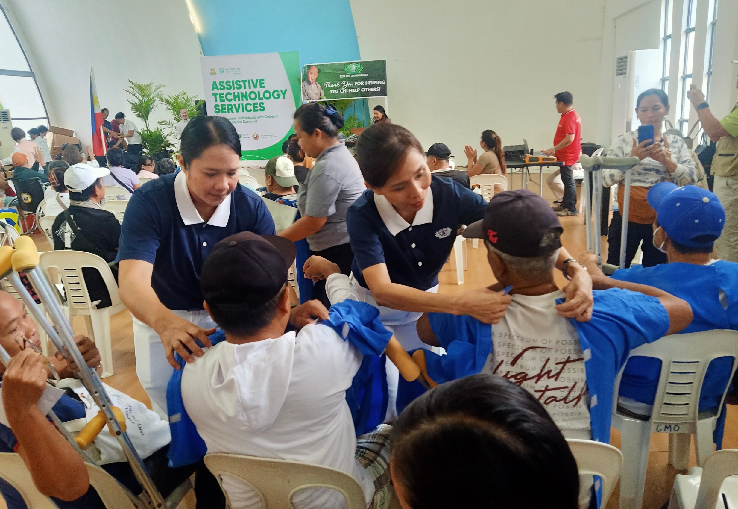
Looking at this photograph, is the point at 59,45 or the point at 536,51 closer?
the point at 536,51

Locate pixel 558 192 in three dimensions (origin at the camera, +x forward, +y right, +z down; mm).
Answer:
(6949, 2827, -917)

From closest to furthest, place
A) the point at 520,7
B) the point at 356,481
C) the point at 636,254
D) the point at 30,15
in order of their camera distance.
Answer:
the point at 356,481, the point at 636,254, the point at 520,7, the point at 30,15

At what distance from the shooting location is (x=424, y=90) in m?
9.97

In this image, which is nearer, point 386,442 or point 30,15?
point 386,442

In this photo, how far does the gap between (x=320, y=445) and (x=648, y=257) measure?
253 centimetres

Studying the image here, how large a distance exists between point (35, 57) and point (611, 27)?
13.6m

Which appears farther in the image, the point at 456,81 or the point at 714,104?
the point at 456,81

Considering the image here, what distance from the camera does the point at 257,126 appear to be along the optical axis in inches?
340

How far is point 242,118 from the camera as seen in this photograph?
28.1 ft

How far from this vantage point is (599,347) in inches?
43.5

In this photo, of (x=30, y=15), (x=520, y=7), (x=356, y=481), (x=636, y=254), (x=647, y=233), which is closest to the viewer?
(x=356, y=481)

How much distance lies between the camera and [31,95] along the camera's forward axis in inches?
479

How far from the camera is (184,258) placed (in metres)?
1.58

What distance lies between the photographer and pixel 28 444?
0.92 metres

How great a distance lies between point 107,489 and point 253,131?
8.18 metres

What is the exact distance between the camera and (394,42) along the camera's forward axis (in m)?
9.78

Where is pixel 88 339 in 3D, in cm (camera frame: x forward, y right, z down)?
(127, -77, 23)

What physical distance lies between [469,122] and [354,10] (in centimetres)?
335

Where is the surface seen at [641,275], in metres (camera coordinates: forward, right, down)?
(1.51, 0.89, 0.07)

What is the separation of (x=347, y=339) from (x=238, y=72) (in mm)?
8298

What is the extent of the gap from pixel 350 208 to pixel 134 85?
35.9ft

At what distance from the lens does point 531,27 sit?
29.5 feet
